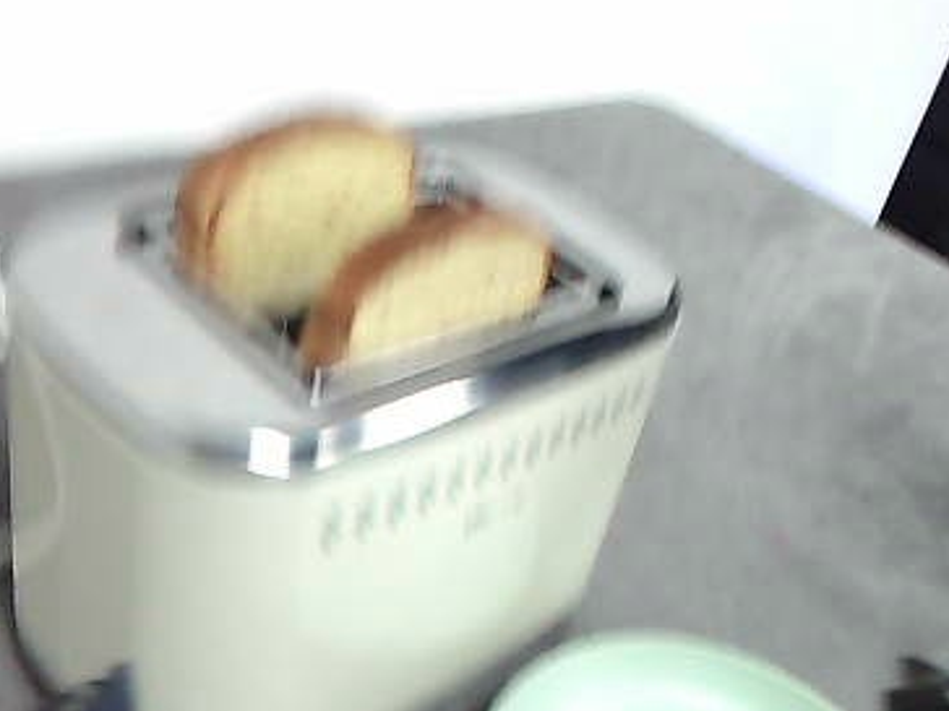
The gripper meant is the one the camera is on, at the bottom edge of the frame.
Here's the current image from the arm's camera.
> Does reaching the bread seen at (293, 207) mean moving the hand left or right?
Relative to the gripper, the bread seen at (293, 207) is on the left.
> If the hand keeps moving straight where it points, how far until the fingertips are level with the bread seen at (293, 207)?
In the gripper's forward direction, the gap from the tips to the bread seen at (293, 207) measures 32.5 centimeters.
